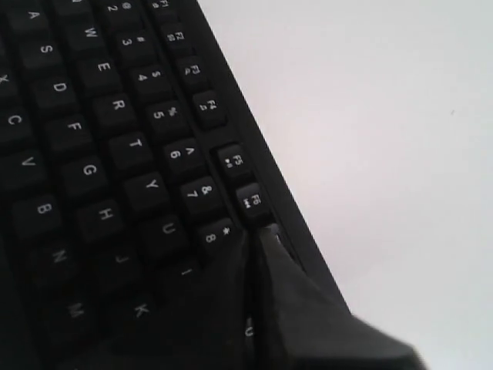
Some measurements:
the keyboard at pixel x=137, y=163 left/right of gripper: Left
forward gripper travel left to the keyboard at pixel x=137, y=163: 43 millimetres
